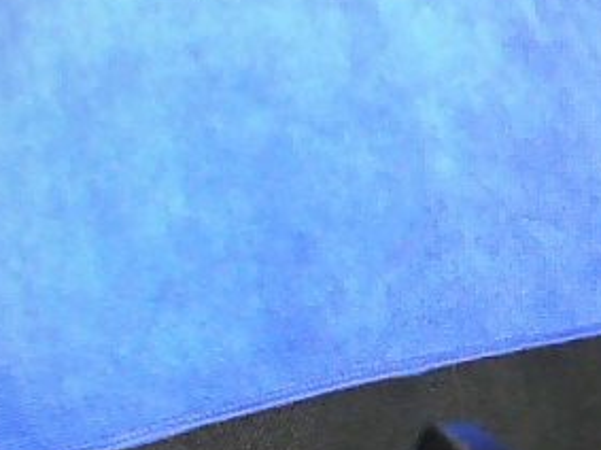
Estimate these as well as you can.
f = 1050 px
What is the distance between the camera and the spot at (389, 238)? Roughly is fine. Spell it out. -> four hundred two millimetres
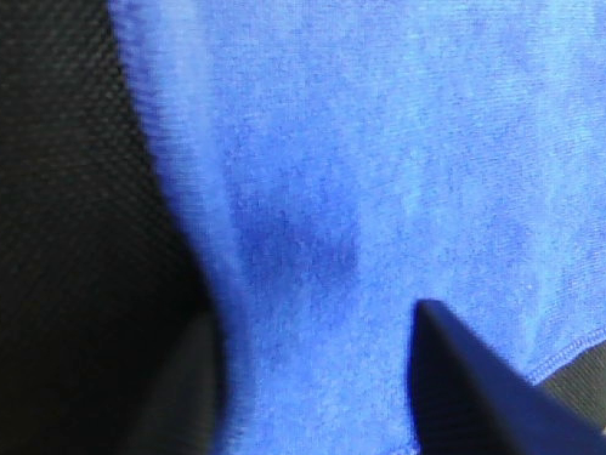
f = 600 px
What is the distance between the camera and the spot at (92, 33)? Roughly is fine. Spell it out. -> ninety-nine millimetres
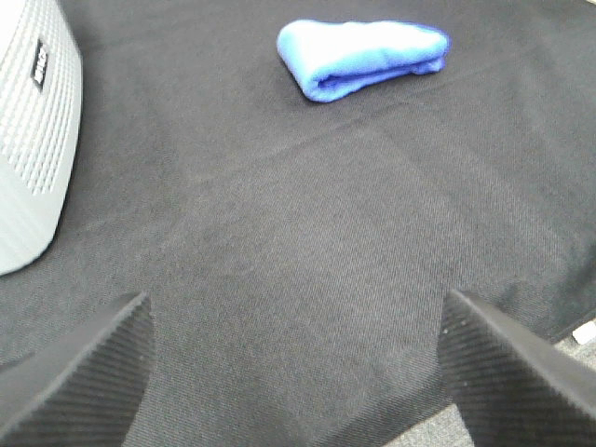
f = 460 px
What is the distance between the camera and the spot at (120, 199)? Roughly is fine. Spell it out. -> four hundred fifty-five millimetres
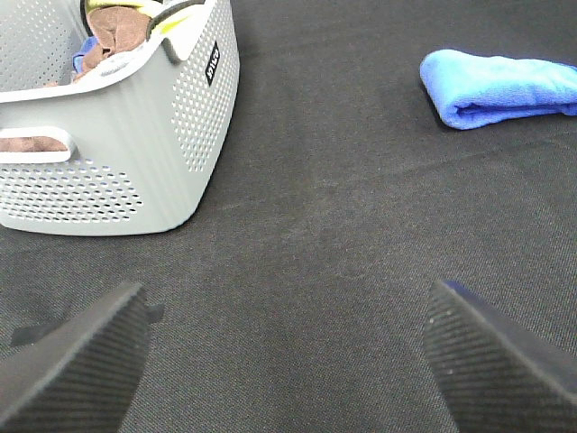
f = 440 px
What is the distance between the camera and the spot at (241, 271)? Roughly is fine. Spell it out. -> four hundred twenty-two millimetres
